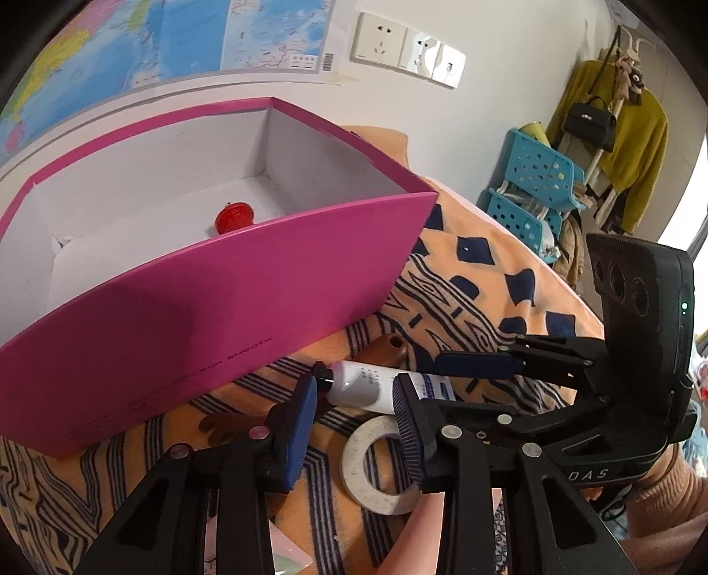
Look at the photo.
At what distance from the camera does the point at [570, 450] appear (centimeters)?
Approximately 7.4 cm.

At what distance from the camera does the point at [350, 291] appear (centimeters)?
Approximately 15.7 cm.

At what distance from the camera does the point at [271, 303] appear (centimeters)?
Approximately 11.9 cm.

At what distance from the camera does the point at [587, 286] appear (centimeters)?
Approximately 123.7 cm.

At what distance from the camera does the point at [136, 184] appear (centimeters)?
Approximately 19.5 cm.

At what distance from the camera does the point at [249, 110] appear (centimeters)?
Approximately 21.7 cm.

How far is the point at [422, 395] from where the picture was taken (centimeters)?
I'd say 15.1 cm.

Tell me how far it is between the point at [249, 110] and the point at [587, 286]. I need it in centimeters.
approx 186.3 cm

